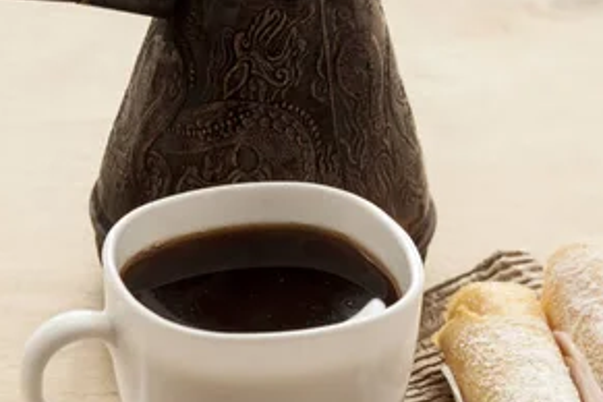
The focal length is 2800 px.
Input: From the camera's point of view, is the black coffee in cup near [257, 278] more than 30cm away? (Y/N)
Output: Y
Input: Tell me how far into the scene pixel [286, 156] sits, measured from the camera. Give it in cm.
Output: The z-distance from the camera to pixel [286, 156] is 83.8cm.
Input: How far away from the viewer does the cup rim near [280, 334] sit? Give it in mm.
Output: The range from the camera to the cup rim near [280, 334] is 732mm.
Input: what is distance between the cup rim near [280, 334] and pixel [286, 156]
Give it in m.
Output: Pixel [286, 156] lies at a distance from the cup rim near [280, 334] of about 0.118m.
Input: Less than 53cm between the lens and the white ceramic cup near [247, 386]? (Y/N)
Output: N
